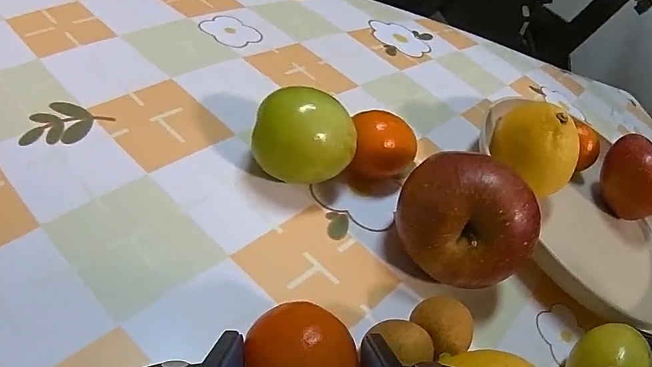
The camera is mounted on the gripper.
Q1. Moving your eyes upward from the bottom of the picture, which do you hit first: the orange seen at (300, 354) or the green fruit seen at (303, 140)?
A1. the orange

Q2. Putting the green fruit seen at (303, 140) and the dark red apple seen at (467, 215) in a lunchbox without changing their sideways order in the image, on which side does the dark red apple end up: left or right?
A2. right

Q3. With only the camera's flash as light, would the green fruit seen at (303, 140) receive more flash light than the orange seen at (300, 354)?
A3. no

Q4. Between the dark red apple and the orange seen at (300, 354), which has the smaller pixel column number, counting from the image's left edge: the orange seen at (300, 354) or the dark red apple?
A4. the orange

